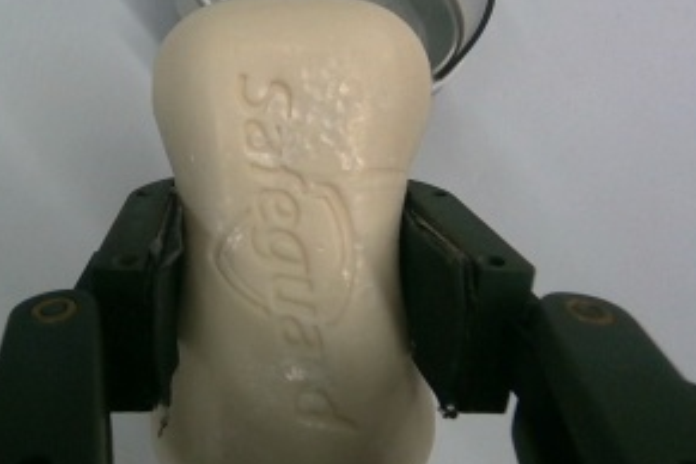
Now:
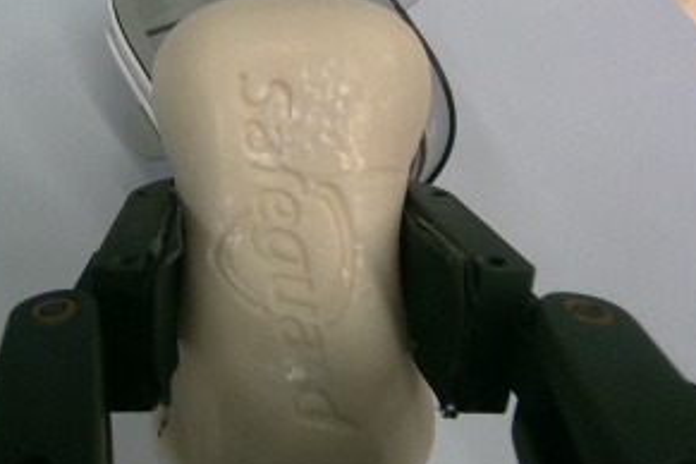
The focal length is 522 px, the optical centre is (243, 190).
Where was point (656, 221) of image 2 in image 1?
[690, 107]
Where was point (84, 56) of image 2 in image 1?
out of view
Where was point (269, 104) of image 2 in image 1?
moved
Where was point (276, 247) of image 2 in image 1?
moved
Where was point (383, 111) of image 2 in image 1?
moved
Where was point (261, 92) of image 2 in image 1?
moved
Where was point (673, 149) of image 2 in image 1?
out of view
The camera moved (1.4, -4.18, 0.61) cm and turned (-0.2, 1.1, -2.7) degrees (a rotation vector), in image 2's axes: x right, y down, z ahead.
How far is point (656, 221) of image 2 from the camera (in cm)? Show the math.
In image 1: (690, 107)
Lens distortion: small
With the camera's turn undone = (690, 107) rotated by (0.2, -1.1, 2.7) degrees = (676, 127)
Shift in y = 127 − 221 = -94 px
Pixels from centre = 127 − 190 = -63 px
Depth = (focal length × move down − pixels from centre × move ahead) / shift = (522 × (-4.18) − (-63) × 0.61) / (-94) = (-2181.96 − (-38.43)) / (-94) = -2143.53 / (-94) = 22.8 cm
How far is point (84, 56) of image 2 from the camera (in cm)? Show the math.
In image 1: out of view, so can't triangulate
Depth by eye ≈ 21.6 cm
